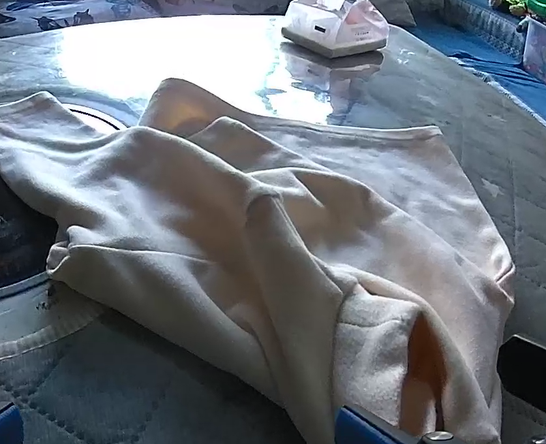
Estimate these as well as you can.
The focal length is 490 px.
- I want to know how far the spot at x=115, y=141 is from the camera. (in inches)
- 12.1 in
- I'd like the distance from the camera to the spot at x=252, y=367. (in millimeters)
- 193 mm
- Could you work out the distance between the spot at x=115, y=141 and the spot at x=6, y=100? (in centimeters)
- 17.0 cm
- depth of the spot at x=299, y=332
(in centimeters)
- 18.9 cm
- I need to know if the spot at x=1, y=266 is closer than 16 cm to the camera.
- no
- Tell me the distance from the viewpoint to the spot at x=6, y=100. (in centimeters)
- 38.8 cm
